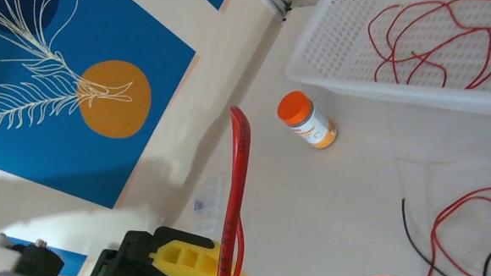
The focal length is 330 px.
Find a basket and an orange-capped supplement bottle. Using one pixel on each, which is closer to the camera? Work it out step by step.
Basket: at (335, 57), depth ≈ 58.5 cm
Orange-capped supplement bottle: at (298, 112), depth ≈ 50.1 cm
Comparison: 50.1 < 58.5
Closer to the camera: orange-capped supplement bottle
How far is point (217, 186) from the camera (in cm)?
73.1
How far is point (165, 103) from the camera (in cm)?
76.4
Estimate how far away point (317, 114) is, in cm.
51.9
